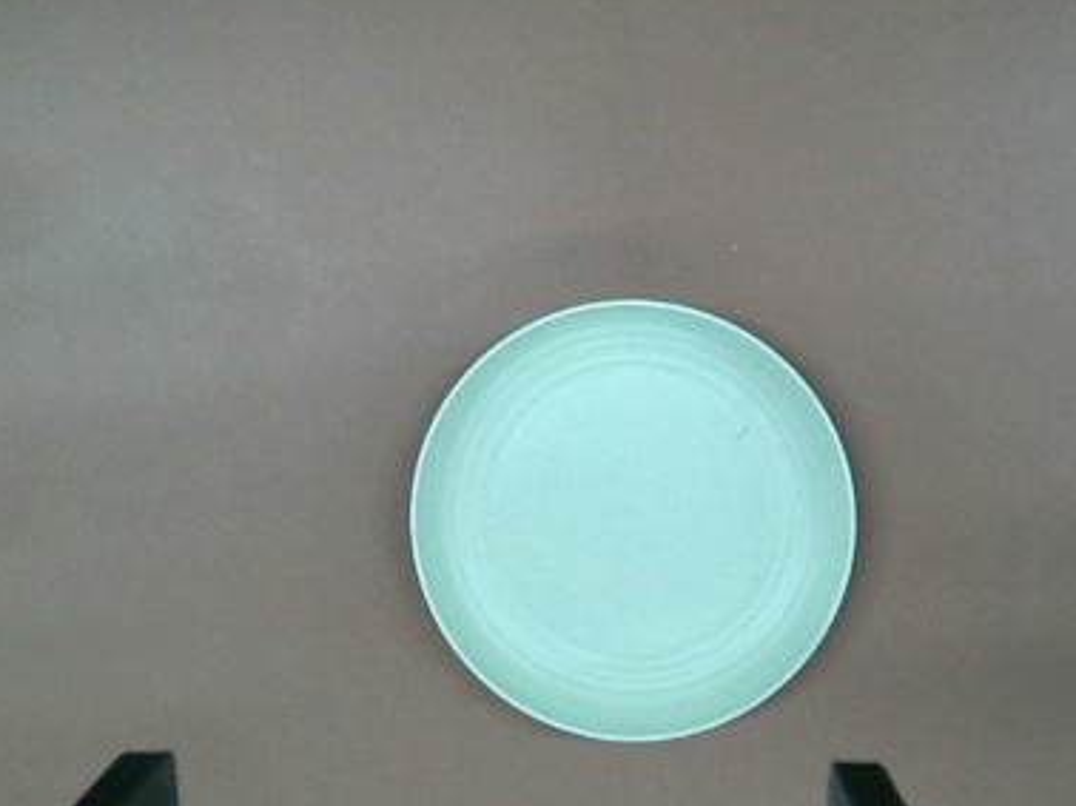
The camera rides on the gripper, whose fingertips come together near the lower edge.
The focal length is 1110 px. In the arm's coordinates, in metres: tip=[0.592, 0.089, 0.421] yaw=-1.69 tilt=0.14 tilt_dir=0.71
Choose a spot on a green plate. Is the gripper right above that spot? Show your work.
Green plate: at (633, 519)
Where the gripper would land: (641, 477)
Error right in the image ~ -0.004 m
Error up in the image ~ -0.022 m
Image right, in the arm's axes = (cos(yaw), sin(yaw)) = (cos(-1.69), sin(-1.69)) = (-0.119, -0.993)
Image up, in the arm's axes = (-sin(yaw), cos(yaw)) = (0.993, -0.119)
Move = error right * image right + error up * image up = -0.004 * (-0.119, -0.993) + (-0.022) * (0.993, -0.119) = (-0.021, 0.007) m
Goal = tip + move = (0.592, 0.089) + (-0.021, 0.007) = (0.571, 0.096) m
Distance to move = sqrt((-0.021)**2 + 0.007**2) = 0.022 m
Lined up (within 0.02 m)? 0.022 >= 0.02, so no
